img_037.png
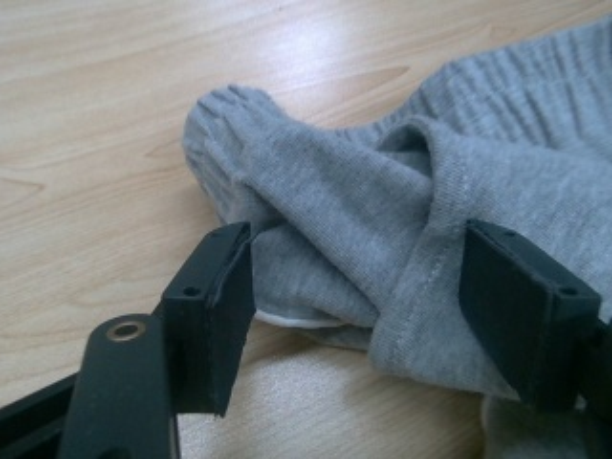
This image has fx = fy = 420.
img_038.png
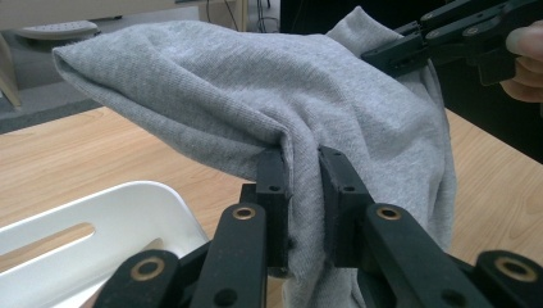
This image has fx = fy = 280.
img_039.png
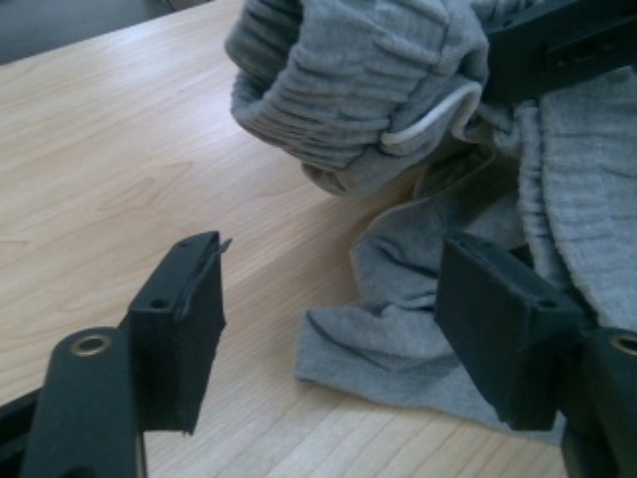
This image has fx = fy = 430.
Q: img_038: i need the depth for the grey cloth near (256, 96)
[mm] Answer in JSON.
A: {"estimate_mm": 121}
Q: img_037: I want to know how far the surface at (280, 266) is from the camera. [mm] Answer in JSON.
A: {"estimate_mm": 109}
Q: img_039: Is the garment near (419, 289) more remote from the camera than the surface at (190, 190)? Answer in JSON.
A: {"estimate": false}
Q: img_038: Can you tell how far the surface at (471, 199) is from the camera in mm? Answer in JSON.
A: {"estimate_mm": 359}
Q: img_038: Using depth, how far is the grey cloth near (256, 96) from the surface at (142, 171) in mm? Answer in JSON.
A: {"estimate_mm": 268}
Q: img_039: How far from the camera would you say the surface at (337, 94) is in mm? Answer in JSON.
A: {"estimate_mm": 120}
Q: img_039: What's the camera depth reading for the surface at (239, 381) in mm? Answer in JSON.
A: {"estimate_mm": 176}
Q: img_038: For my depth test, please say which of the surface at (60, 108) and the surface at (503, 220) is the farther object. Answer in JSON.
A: {"estimate": "surface at (60, 108)"}
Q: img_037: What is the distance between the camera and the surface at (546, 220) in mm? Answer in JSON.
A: {"estimate_mm": 97}
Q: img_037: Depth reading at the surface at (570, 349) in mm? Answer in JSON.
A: {"estimate_mm": 69}
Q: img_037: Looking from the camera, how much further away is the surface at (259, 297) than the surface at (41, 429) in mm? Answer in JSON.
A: {"estimate_mm": 50}
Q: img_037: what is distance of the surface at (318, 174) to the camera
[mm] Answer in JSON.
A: {"estimate_mm": 104}
